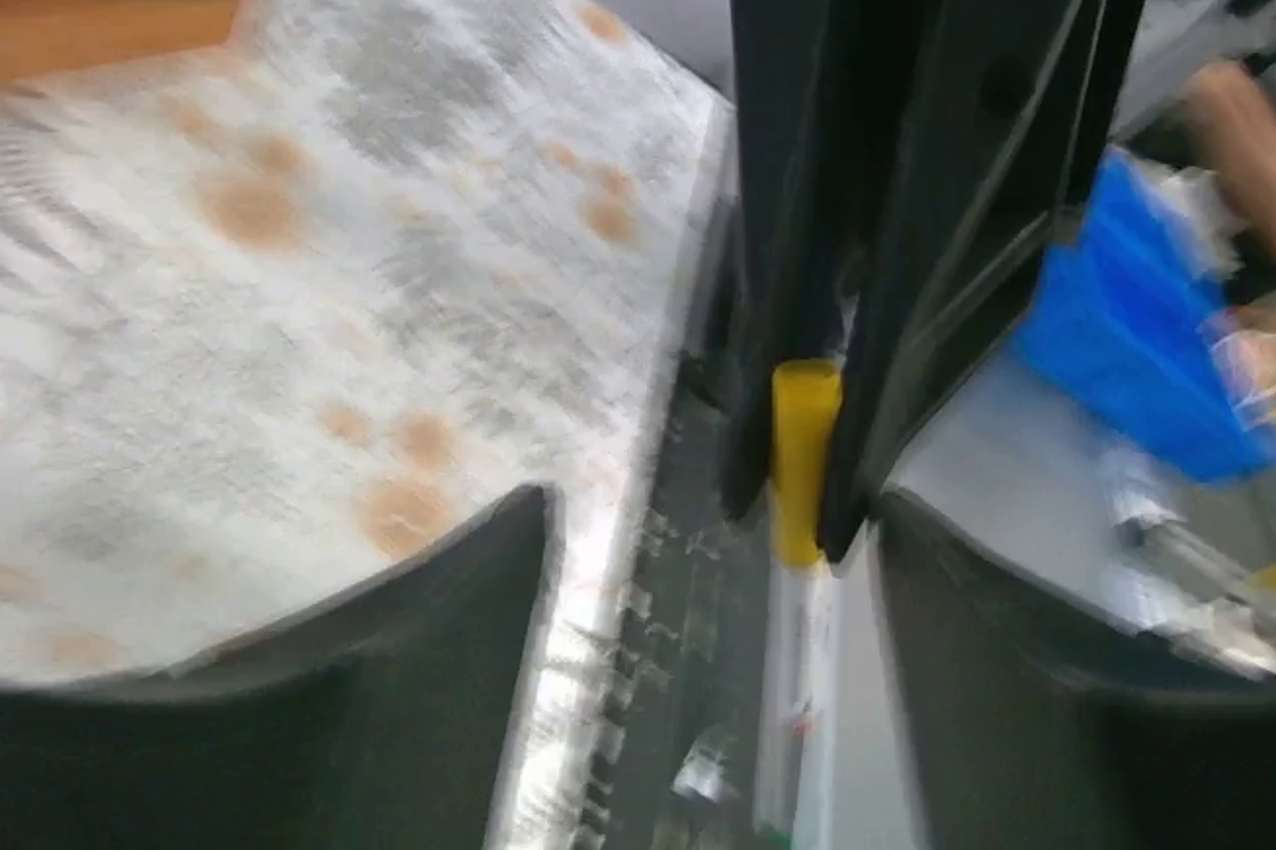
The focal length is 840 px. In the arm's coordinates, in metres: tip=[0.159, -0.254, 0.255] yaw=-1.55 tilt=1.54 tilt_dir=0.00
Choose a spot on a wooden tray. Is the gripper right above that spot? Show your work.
Wooden tray: pixel (0, 20)
Going straight down, the gripper lands at: (712, 499)
Gap right in the image: about -0.206 m
Gap up in the image: about 0.248 m
Image right, in the arm's axes = (cos(yaw), sin(yaw)) = (cos(-1.55), sin(-1.55)) = (0.021, -1.000)
Image up, in the arm's axes = (-sin(yaw), cos(yaw)) = (1.000, 0.021)
Move = gap right * image right + gap up * image up = -0.206 * (0.021, -1.000) + 0.248 * (1.000, 0.021) = (0.244, 0.211) m
Target = tip + move = (0.159, -0.254) + (0.244, 0.211) = (0.403, -0.043) m
Distance to move = sqrt(0.244^2 + 0.211^2) = 0.323 m
Lined up (within 0.02 m)? 0.323 >= 0.02, so no
